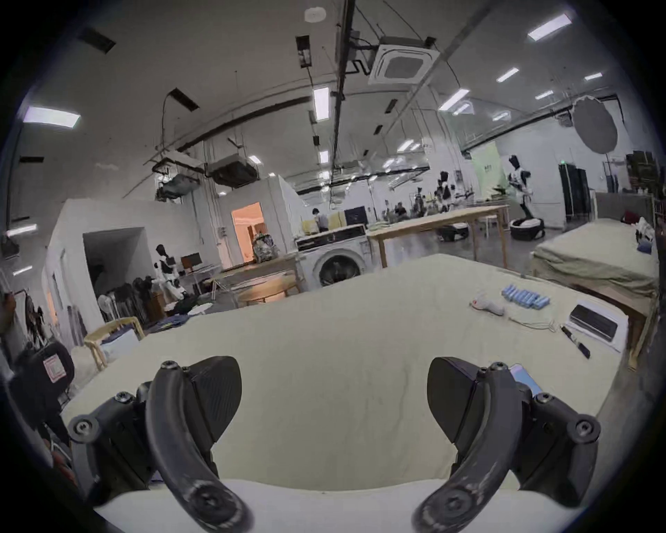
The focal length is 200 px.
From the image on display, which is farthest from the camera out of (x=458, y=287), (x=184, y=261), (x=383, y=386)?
(x=184, y=261)

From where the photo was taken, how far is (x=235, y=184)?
5642 millimetres

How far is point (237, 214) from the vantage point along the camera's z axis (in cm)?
638.8

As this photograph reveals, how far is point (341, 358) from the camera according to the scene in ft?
1.588

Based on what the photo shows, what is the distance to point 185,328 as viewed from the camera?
93.0cm

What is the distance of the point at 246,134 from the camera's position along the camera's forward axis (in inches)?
220.97

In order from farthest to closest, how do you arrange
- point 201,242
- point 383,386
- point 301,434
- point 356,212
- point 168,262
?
point 356,212 → point 201,242 → point 168,262 → point 383,386 → point 301,434

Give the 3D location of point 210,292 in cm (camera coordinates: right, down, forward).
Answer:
(-351.4, 72.5, 494.6)

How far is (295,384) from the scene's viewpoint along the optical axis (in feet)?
1.375

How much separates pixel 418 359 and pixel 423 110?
7766mm

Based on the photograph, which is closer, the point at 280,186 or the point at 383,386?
the point at 383,386

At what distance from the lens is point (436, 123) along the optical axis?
4966mm

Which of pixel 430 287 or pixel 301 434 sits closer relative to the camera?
pixel 301 434

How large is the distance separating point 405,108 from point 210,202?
23.635 feet

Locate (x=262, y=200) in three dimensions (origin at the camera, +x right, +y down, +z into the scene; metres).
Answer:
(-2.408, -2.261, 6.175)

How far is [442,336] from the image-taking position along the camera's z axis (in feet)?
1.445

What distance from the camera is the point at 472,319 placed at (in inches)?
17.72

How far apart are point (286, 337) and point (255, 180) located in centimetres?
675.9

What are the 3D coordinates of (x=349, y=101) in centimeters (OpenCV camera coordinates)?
(54.8, -566.0, 518.3)

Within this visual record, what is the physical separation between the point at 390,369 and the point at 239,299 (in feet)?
6.111

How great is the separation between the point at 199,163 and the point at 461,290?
19.044 ft

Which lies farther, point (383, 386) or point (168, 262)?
point (168, 262)

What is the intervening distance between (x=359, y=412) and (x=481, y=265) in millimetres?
861
